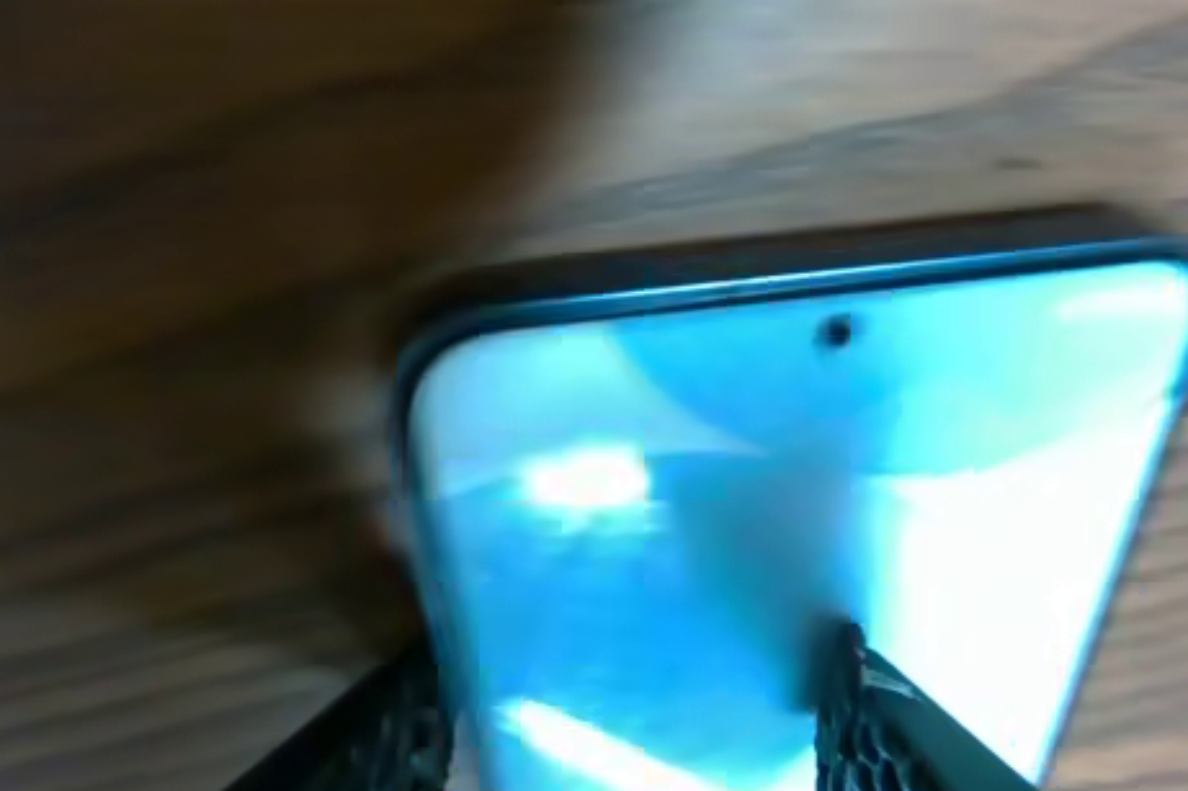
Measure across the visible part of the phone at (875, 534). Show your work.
Real span ≈ 8.2 cm
Edge pixels: (420, 581), (1140, 508)
Apparent span = √((1140 - 420)² + (581 - 508)²) = 724 px
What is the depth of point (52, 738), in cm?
9.6
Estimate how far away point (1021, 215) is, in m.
0.081
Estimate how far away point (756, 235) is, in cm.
7.8
